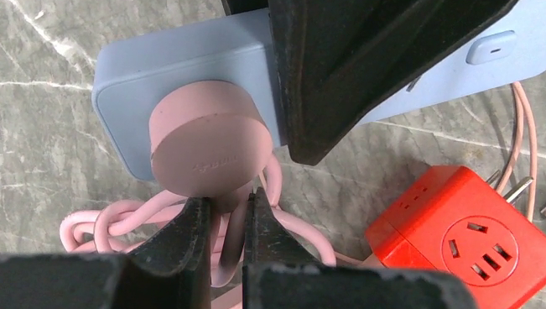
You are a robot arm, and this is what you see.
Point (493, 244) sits 16.5 cm from the camera.
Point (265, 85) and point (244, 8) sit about 3.1 cm from each other.
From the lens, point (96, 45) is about 24.4 cm away.
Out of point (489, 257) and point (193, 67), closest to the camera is point (193, 67).
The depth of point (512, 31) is 11.1 cm.
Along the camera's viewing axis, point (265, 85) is 11.0 cm out.
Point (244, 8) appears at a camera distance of 12.1 cm.
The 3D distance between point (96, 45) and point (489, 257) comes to 26.3 cm.
